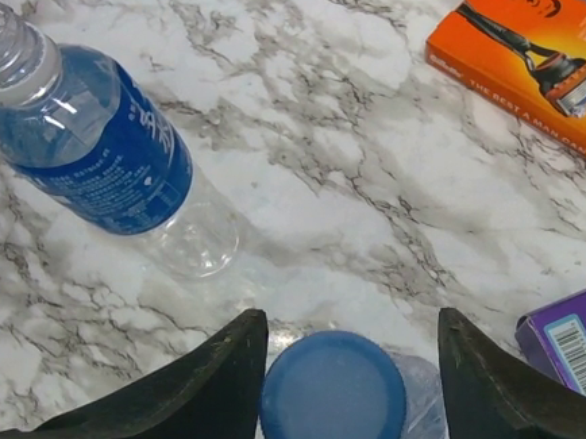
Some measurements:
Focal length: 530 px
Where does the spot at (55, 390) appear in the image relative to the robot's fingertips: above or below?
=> The spot at (55, 390) appears below the robot's fingertips in the image.
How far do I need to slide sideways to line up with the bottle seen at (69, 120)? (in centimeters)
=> It comes to 10.8 centimeters left.
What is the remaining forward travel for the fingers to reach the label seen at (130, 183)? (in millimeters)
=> Around 91 millimeters forward.
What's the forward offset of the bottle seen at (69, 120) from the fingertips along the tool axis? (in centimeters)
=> Roughly 8.6 centimeters ahead of the tips.
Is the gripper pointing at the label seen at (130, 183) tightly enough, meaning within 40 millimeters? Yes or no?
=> No.
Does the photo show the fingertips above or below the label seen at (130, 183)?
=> The fingertips appear below the label seen at (130, 183) in the photo.
